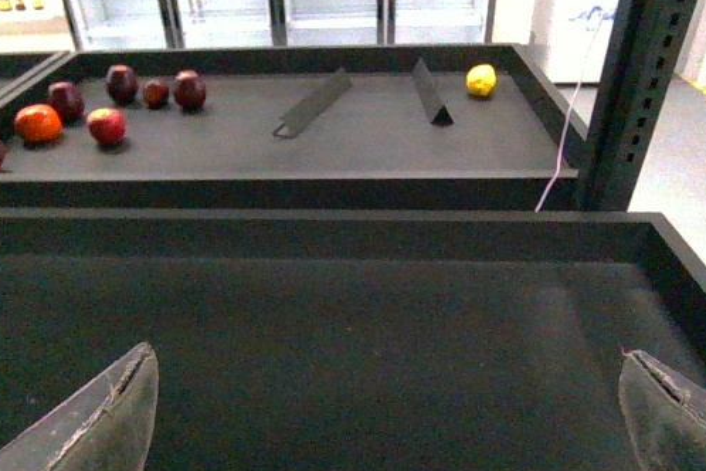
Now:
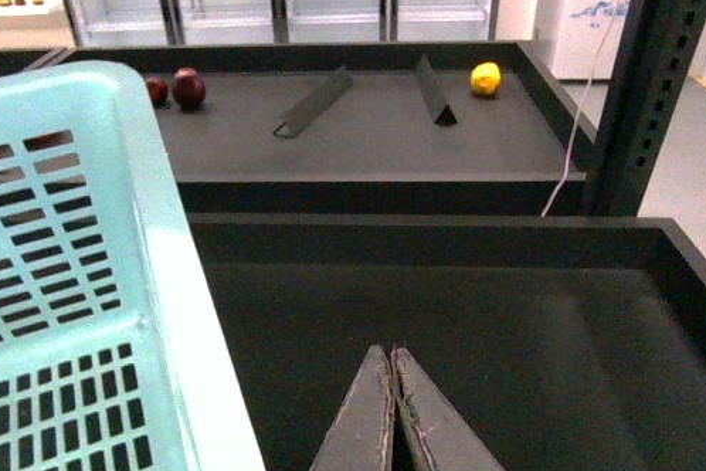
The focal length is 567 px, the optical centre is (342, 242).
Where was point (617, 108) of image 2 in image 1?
[606, 108]
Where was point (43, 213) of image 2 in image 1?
moved
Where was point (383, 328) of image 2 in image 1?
[374, 319]
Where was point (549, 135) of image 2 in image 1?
[543, 135]
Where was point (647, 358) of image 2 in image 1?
[636, 346]
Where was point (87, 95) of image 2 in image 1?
moved
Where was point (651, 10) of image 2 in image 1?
[637, 11]
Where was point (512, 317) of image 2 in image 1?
[505, 308]
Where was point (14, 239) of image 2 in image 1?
moved
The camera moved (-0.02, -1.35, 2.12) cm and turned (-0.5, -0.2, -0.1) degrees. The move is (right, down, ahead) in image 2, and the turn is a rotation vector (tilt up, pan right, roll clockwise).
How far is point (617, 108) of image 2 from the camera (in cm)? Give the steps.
Same point in image 1: (606, 108)
Lens distortion: small
Without the rotation = (606, 108) rotated by (0.5, 0.2, 0.1) degrees = (609, 103)
Shift in x = 609 − 617 = -8 px, too small to triangulate
Estimated depth ≈ 67.5 cm
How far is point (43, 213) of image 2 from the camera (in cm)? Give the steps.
Same point in image 1: it moved, so can't triangulate
Estimated depth ≈ 31.5 cm
